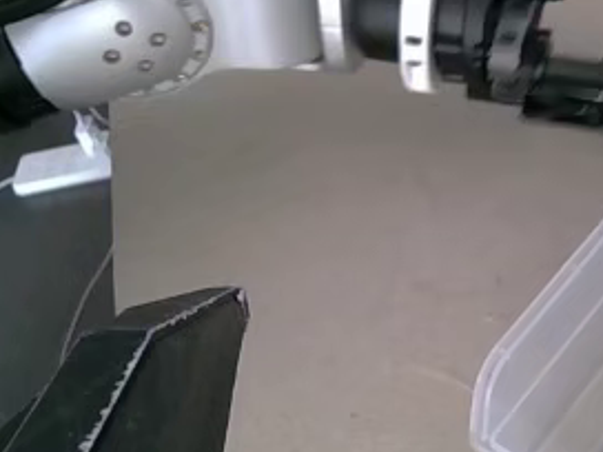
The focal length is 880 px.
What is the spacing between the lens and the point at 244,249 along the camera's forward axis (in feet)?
1.119

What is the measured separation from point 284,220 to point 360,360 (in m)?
0.073

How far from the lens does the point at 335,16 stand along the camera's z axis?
29.0cm

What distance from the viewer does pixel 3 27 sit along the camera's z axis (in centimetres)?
29.8

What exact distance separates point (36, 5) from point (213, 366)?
22.5 centimetres

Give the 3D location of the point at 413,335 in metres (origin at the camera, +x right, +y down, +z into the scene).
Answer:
(0.038, 0.038, 0.296)

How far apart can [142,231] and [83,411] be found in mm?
294

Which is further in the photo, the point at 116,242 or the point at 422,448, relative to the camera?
the point at 116,242

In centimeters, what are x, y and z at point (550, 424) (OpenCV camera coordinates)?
(7.5, 6.0, 25.6)

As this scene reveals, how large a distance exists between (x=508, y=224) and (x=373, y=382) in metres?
0.077

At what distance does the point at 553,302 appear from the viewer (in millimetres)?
243

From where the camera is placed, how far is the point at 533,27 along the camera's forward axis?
26.7cm

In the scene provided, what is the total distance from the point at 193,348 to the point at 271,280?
0.788ft

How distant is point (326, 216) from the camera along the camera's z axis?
1.115 ft

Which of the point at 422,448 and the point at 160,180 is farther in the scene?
the point at 160,180

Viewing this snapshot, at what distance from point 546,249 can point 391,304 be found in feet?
0.193

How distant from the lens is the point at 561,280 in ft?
0.805

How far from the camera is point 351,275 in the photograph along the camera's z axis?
319mm

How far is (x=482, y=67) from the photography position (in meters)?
0.277

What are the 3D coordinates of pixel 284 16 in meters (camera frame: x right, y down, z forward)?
(-0.005, -0.068, 0.290)
